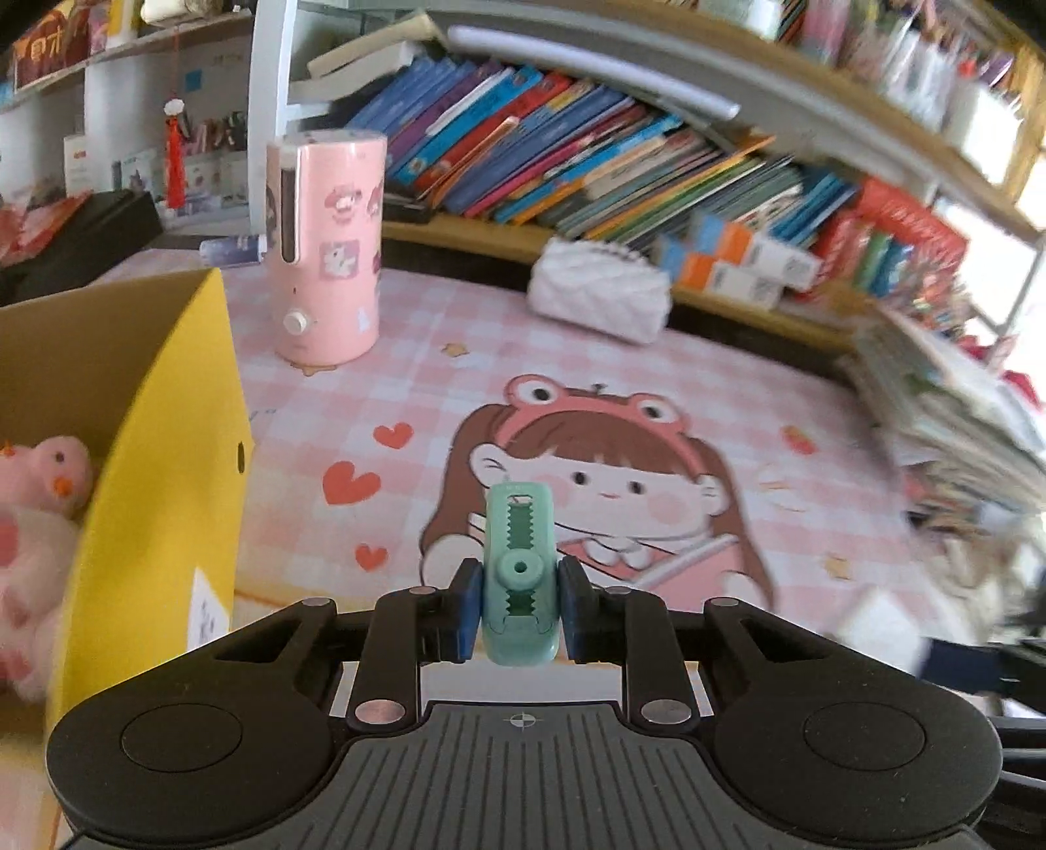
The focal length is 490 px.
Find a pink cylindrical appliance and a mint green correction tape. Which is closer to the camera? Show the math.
Pink cylindrical appliance: pixel (325, 184), depth ≈ 24.6 cm
Mint green correction tape: pixel (521, 606), depth ≈ 12.3 cm
Compare the depths: 12.3 < 24.6
Answer: mint green correction tape
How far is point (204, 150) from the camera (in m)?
0.521
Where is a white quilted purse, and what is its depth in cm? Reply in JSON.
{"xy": [605, 288], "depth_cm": 40.0}
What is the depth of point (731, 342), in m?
0.506
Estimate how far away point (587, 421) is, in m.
0.345
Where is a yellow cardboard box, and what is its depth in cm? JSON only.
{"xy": [129, 367], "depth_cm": 19.7}
